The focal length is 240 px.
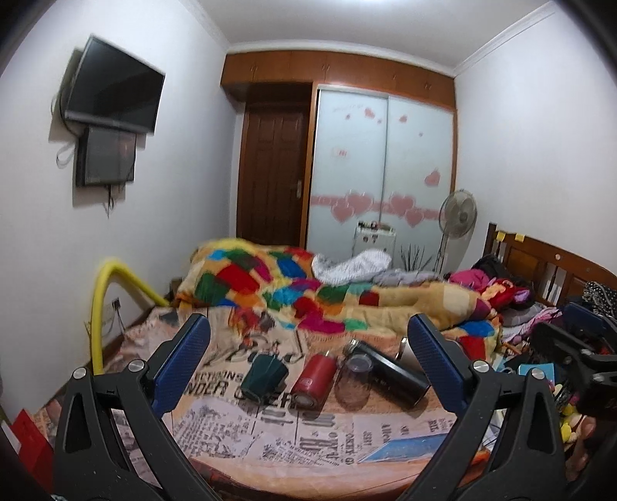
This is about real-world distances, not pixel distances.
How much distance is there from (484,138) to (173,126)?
262.2 centimetres

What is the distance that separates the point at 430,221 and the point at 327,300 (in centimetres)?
182.2

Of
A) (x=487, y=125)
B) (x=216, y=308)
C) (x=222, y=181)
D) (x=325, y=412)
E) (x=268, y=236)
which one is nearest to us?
(x=325, y=412)

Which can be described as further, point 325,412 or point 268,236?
point 268,236

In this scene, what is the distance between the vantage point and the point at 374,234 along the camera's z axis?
6.567ft

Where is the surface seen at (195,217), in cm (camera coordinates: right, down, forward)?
(-110.5, -29.9, 209.9)

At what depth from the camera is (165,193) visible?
154.0 cm

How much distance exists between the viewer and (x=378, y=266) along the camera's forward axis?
3.766 ft

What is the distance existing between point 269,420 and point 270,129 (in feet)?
10.00

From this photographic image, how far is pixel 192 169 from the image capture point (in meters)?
1.89

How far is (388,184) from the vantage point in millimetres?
2215

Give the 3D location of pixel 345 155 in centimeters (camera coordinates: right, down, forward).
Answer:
(34.8, -91.5, 218.8)

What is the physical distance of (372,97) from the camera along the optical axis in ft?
6.60

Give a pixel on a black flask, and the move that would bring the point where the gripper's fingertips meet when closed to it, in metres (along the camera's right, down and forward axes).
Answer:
(390, 373), offset (0.158, 0.211, 0.271)

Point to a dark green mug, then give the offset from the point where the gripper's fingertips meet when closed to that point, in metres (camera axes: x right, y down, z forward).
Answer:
(264, 373), offset (-0.082, 0.192, 0.253)

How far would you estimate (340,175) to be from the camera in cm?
224.1

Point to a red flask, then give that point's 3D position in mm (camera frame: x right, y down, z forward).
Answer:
(313, 380), at (7, 237, 381)

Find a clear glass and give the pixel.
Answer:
(354, 380)

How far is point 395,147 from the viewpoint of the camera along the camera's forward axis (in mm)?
2117

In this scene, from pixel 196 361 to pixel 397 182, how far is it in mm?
2411

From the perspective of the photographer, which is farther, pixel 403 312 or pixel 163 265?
pixel 163 265
